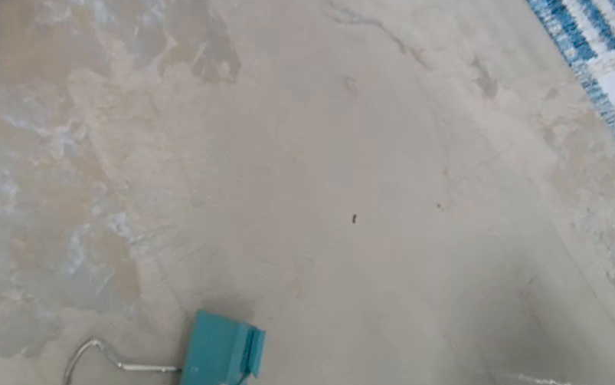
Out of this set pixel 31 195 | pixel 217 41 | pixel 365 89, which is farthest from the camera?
pixel 365 89

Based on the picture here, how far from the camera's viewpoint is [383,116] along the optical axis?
9.40 inches

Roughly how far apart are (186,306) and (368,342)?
81 mm

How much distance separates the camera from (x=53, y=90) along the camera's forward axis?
14.6cm

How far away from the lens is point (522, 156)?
302 mm

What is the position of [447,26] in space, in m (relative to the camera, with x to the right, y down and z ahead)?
(0.066, -0.078, 0.278)

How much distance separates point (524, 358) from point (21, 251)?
237 mm

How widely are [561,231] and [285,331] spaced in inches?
7.49

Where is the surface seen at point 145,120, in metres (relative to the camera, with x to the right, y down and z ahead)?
(-0.054, -0.022, 0.165)

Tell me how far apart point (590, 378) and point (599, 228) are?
0.080 metres

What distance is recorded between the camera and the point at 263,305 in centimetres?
18.5

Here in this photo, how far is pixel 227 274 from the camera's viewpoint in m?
0.178

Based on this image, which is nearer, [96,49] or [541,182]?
[96,49]

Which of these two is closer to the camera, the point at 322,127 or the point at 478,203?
the point at 322,127

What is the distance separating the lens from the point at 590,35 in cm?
36.6

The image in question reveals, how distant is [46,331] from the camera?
13.6 cm

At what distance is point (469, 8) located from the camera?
29.2 cm

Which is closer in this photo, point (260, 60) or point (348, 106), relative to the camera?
point (260, 60)

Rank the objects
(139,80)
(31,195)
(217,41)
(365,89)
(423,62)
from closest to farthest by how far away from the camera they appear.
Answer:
(31,195), (139,80), (217,41), (365,89), (423,62)

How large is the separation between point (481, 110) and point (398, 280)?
0.103 metres

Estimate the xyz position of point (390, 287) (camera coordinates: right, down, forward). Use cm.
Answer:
(3.1, 3.6, 22.7)

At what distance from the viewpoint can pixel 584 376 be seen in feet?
1.007
